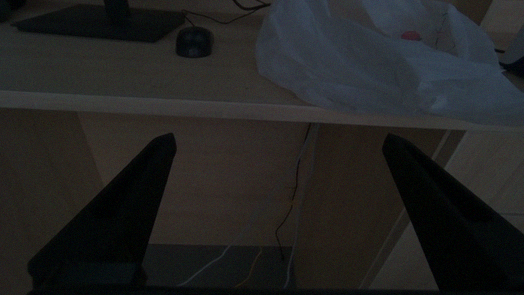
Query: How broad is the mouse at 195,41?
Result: 2.0 inches
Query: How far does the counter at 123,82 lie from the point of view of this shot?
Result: 11.4 inches
